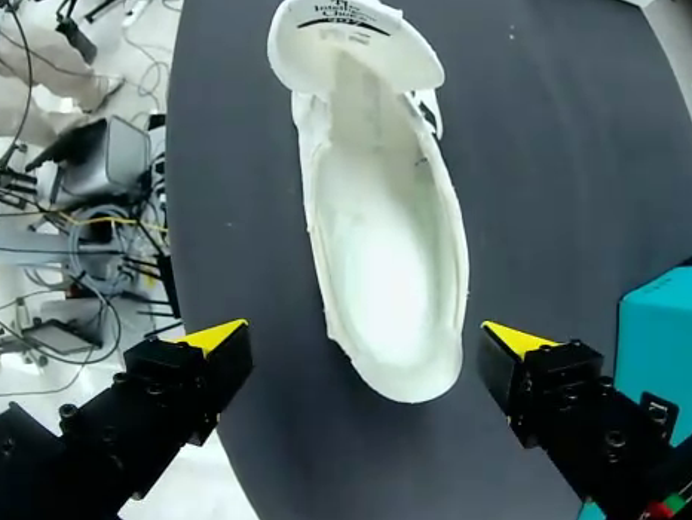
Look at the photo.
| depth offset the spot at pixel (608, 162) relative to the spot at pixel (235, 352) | 0.125 metres |
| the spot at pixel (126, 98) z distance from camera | 1.002 metres |
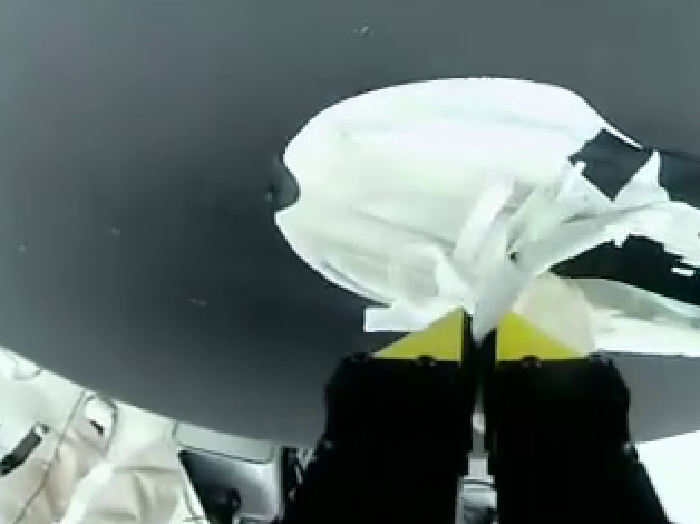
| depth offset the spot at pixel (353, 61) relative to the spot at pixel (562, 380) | 0.118 metres |
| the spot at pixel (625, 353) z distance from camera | 0.262 metres |
